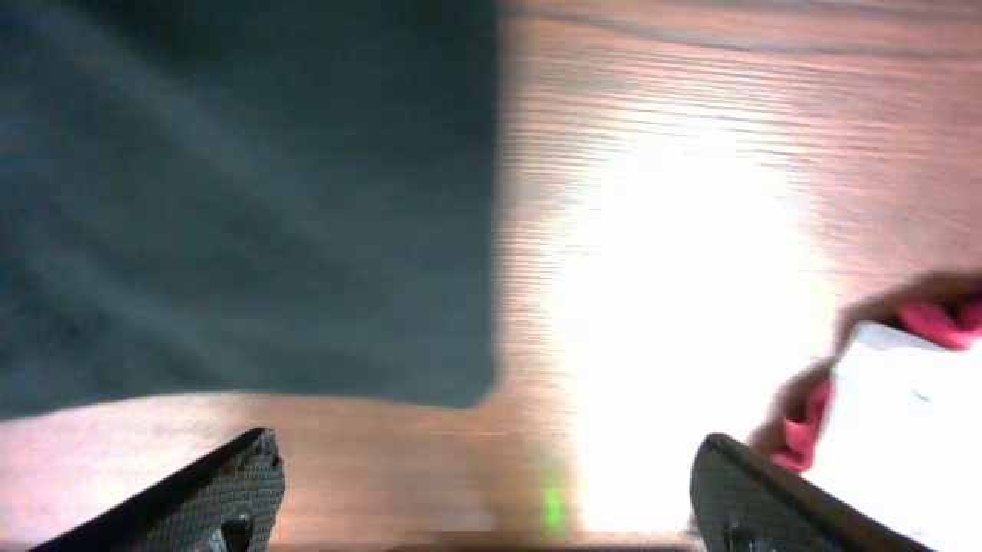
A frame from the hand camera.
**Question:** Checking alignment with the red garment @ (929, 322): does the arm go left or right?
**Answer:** Right.

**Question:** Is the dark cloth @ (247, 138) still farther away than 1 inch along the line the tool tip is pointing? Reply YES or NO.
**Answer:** YES.

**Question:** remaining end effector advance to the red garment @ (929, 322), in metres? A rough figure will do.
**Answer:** 0.09 metres.

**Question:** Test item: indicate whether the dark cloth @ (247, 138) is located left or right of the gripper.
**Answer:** Left.

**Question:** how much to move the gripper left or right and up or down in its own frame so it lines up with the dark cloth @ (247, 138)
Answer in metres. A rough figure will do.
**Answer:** Left by 0.07 metres, up by 0.05 metres.

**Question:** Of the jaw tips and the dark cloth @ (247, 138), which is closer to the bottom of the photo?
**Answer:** The jaw tips.

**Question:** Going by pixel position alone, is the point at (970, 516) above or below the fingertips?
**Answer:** Below.

